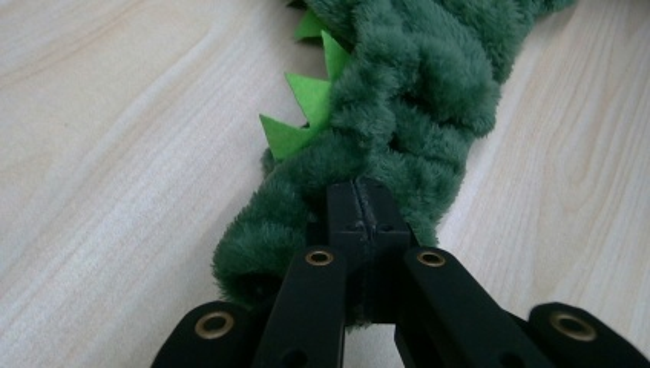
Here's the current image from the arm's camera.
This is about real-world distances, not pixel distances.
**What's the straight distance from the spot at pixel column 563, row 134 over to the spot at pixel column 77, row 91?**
Approximately 0.195 m.

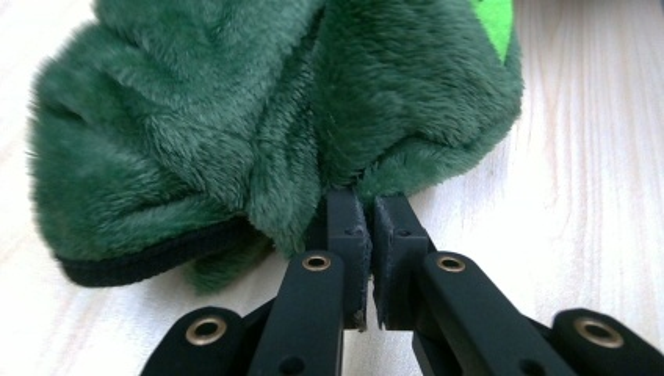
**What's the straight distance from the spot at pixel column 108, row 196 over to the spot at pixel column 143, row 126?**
Approximately 0.023 m.

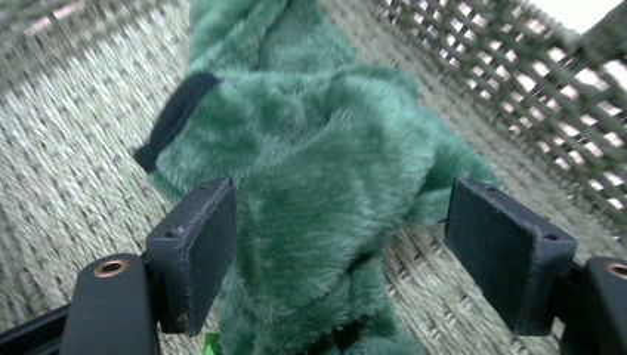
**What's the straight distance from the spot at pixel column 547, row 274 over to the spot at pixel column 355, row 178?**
Approximately 0.074 m.

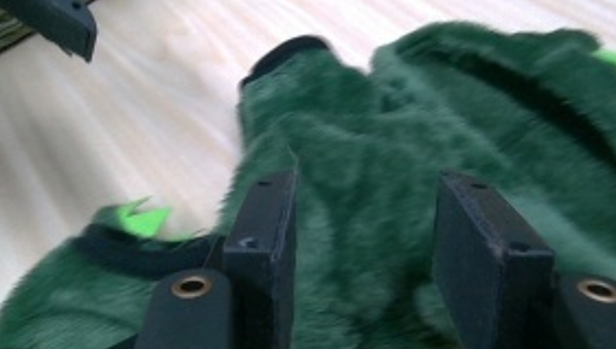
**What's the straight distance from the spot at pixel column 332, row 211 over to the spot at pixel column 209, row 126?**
Approximately 0.109 m.

